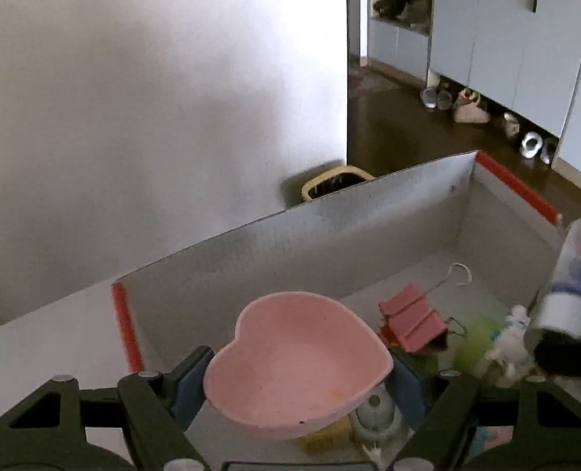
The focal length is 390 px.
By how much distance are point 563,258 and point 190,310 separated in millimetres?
213

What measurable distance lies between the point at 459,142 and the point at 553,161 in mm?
512

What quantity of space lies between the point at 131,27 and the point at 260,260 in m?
0.746

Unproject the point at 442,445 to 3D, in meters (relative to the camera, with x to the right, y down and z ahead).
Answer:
(0.027, 0.037, 0.058)

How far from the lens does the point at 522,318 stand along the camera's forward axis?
218 millimetres

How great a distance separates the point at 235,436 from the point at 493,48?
2.103m

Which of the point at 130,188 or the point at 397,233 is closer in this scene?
the point at 397,233

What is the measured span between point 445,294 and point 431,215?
0.068 meters

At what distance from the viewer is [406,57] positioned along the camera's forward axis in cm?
227.9

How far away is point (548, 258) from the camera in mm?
225

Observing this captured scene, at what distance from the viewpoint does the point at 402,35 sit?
7.251 ft

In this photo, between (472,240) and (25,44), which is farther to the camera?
(25,44)

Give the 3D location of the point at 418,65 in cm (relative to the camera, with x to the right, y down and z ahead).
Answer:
(79.8, -109.2, 222.3)

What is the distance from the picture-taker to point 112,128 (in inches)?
32.91

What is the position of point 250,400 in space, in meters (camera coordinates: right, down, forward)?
(-0.014, 0.055, 0.121)

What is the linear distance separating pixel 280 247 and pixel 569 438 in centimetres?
20.4

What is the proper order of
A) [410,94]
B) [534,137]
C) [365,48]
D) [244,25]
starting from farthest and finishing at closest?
[365,48]
[410,94]
[534,137]
[244,25]

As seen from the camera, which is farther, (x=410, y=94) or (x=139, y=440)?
(x=410, y=94)

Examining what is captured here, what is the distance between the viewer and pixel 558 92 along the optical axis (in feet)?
4.674

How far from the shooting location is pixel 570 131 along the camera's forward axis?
4.780ft

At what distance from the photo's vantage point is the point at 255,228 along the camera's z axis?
0.749ft

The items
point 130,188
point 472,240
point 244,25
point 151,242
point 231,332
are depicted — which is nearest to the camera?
point 231,332

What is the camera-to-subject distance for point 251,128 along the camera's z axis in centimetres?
103.4
